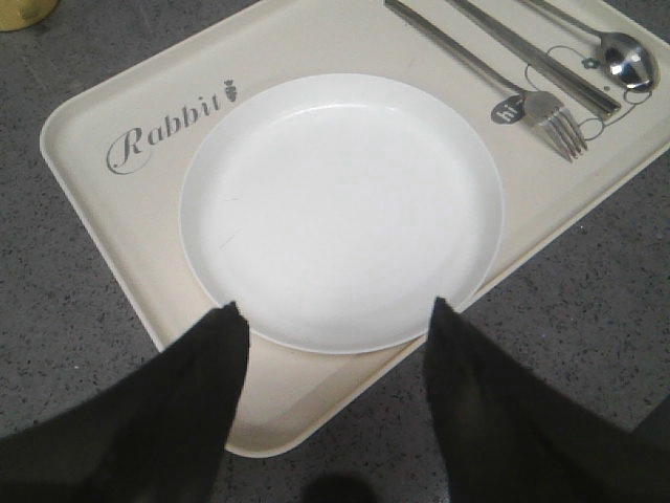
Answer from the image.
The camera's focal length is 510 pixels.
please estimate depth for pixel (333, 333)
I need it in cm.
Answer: 27.1
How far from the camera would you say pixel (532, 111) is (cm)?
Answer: 33.1
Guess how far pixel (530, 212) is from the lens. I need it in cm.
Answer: 30.3
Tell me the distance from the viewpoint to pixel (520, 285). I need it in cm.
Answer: 28.3
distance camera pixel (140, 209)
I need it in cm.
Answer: 31.5
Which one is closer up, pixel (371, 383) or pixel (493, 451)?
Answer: pixel (493, 451)
